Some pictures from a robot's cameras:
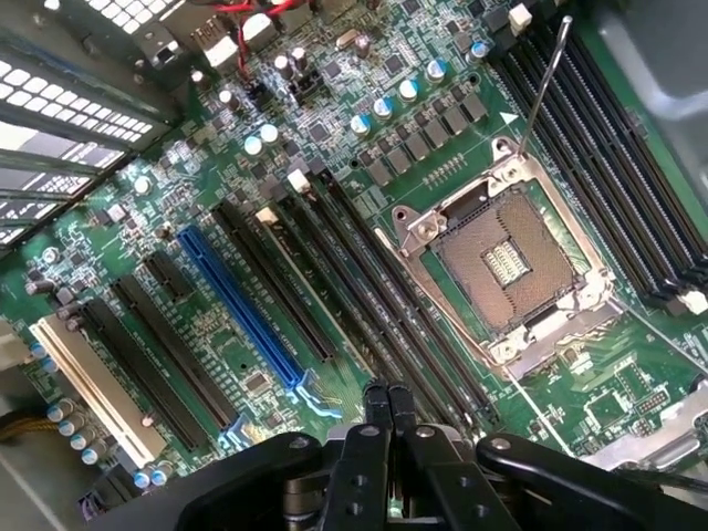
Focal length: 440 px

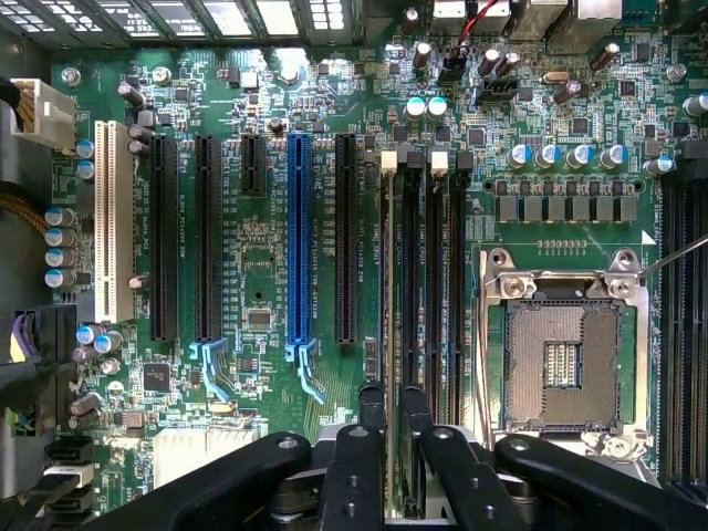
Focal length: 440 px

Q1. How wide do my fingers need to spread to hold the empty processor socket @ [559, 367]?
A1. about 0.048 m

